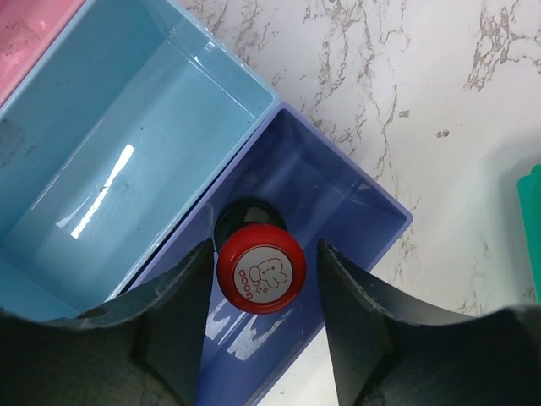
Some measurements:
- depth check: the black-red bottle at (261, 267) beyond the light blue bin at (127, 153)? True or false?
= false
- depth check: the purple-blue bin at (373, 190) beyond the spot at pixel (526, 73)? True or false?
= false
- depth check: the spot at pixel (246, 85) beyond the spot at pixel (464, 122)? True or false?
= false
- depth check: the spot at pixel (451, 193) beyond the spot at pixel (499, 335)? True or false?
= true
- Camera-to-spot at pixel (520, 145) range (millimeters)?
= 214
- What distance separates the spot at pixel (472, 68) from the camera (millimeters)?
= 205
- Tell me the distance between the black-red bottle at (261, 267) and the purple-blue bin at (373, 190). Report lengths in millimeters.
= 57
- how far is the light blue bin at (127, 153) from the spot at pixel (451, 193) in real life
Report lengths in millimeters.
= 203
